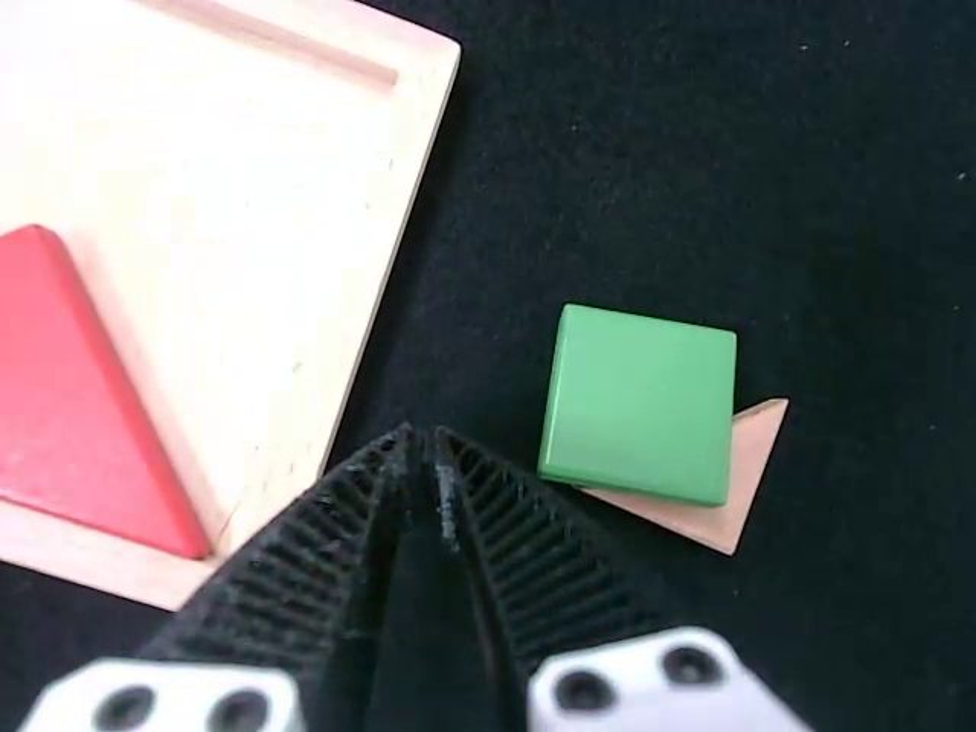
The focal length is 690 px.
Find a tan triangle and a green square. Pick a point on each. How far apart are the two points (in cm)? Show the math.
Tan triangle: at (712, 526), depth ≈ 13.8 cm
Green square: at (638, 410), depth ≈ 13.1 cm
Difference across the image ≈ 2.9 cm
Depth difference = 13.8 - 13.1 = 0.7 cm
Total distance = √(difference across the image² + depth difference²) = √(2.9² + 0.7²) = 3.0 cm
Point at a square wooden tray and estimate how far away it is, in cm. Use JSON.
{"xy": [221, 156], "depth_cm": 13.8}
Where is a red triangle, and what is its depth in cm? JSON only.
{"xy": [83, 458], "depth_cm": 12.8}
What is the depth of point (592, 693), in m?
0.076
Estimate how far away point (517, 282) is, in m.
0.145
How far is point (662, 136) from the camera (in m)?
0.152
